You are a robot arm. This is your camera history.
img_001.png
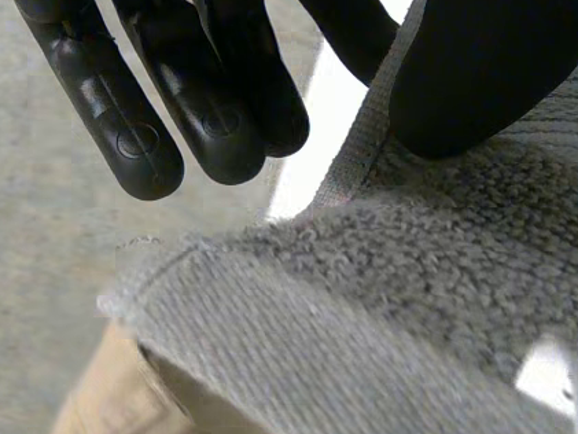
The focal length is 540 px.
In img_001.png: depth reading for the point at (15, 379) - 52.8 centimeters
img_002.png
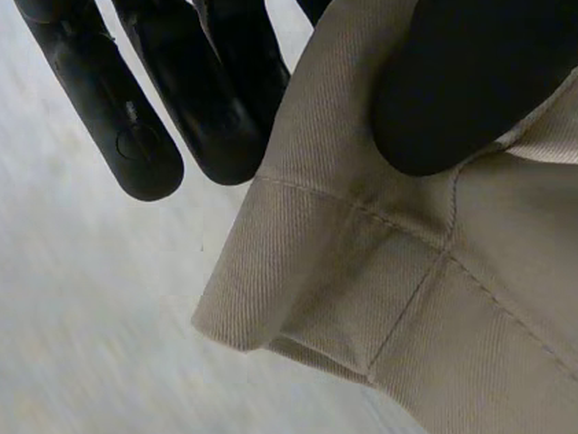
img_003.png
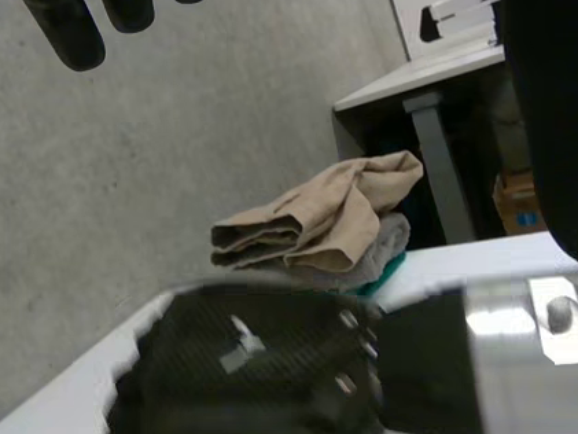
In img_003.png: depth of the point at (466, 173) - 177.6 centimeters
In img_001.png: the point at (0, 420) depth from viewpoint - 52.8 centimeters
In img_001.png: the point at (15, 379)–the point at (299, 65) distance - 43.0 centimeters
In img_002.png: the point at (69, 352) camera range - 58.7 centimeters
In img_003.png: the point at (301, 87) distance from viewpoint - 160.1 centimeters
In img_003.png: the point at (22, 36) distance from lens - 81.0 centimeters
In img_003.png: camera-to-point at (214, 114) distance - 120.7 centimeters
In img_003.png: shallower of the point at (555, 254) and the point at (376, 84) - The point at (555, 254)
